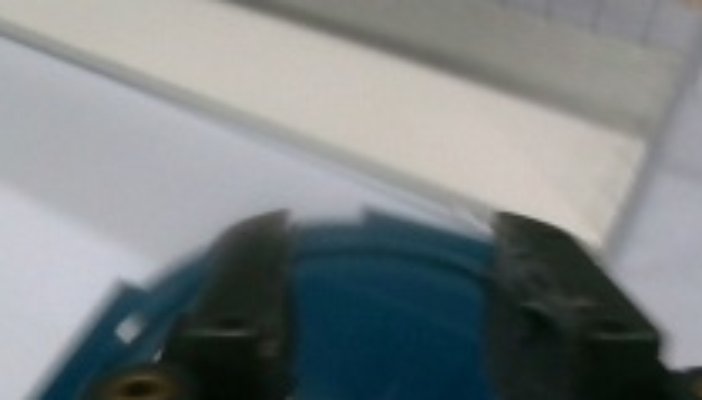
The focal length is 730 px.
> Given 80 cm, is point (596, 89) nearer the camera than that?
yes
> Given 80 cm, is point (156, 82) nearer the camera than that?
yes
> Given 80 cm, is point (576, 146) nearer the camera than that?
yes
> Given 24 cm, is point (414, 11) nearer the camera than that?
no
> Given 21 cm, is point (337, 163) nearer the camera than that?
no
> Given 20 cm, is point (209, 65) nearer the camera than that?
no
